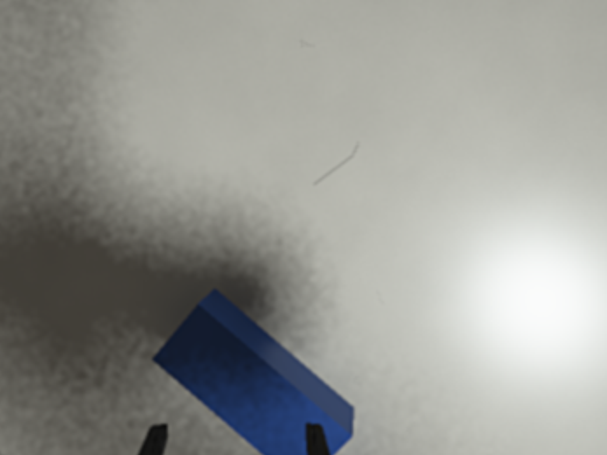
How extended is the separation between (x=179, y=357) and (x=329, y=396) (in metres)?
0.055

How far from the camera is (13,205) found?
229 millimetres

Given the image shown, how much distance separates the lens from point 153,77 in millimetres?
217

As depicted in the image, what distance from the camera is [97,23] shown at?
0.710 feet

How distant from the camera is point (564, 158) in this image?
8.14 inches

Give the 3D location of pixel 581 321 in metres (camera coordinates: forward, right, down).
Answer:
(0.213, 0.094, 0.032)

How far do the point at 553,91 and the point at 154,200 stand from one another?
13.9cm

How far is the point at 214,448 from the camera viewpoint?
234mm

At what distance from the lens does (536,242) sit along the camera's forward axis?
0.211m

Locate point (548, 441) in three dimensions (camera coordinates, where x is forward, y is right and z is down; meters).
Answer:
(0.220, 0.086, 0.075)

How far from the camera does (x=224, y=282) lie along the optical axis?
224 mm

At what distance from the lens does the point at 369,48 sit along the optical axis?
208 millimetres
